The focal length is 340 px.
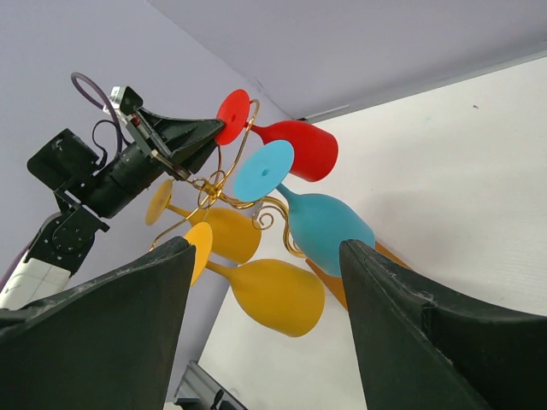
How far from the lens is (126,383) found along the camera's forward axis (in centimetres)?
8.2

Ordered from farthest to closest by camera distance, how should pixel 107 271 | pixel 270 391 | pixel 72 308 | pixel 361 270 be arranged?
pixel 107 271 > pixel 270 391 > pixel 361 270 > pixel 72 308

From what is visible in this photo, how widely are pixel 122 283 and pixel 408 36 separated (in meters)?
0.692

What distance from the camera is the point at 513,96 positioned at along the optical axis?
0.534 meters

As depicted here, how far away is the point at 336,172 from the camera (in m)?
0.774

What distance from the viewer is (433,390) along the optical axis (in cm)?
6.9

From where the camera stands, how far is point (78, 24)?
0.686m

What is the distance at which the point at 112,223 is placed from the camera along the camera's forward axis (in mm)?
739

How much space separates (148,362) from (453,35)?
2.274 ft

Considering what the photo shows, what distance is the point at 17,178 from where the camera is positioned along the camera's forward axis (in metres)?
0.628

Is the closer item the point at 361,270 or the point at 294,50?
the point at 361,270

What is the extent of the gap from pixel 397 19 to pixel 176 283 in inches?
25.41

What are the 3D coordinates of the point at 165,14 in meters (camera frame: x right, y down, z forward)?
(-0.255, -0.452, 0.801)

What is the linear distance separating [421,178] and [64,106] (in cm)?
70.6

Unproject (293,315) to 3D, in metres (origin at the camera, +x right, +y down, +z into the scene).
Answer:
(0.025, 0.127, 0.377)

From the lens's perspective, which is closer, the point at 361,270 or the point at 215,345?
the point at 361,270

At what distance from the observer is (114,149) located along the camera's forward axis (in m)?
0.730

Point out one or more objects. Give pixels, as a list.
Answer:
- red glass (299, 149)
- rack (218, 183)
